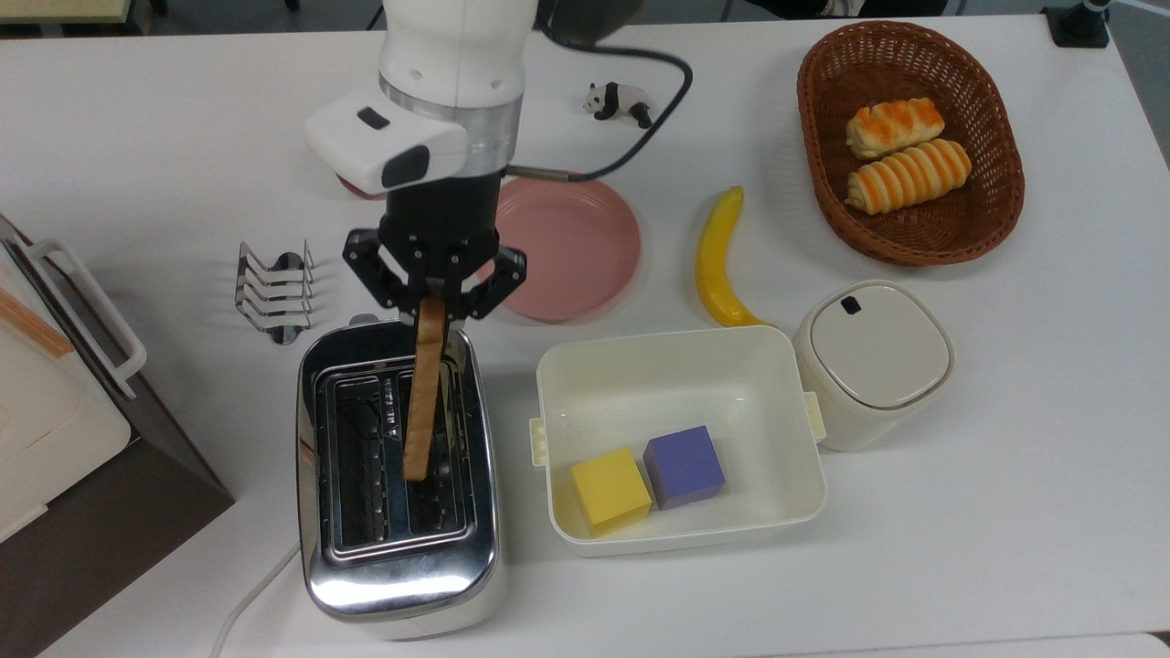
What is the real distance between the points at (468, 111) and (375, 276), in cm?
16.9
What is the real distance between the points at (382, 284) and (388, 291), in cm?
0.8
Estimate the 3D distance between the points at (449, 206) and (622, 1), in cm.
17.1
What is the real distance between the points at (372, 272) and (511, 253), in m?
0.100
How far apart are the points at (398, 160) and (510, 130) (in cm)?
7.6
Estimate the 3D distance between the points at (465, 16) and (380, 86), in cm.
8.1
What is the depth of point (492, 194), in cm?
53.2
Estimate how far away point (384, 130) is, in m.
0.462
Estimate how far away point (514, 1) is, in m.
0.434
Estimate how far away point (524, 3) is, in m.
0.441
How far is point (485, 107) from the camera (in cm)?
47.0
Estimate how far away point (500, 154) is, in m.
0.503
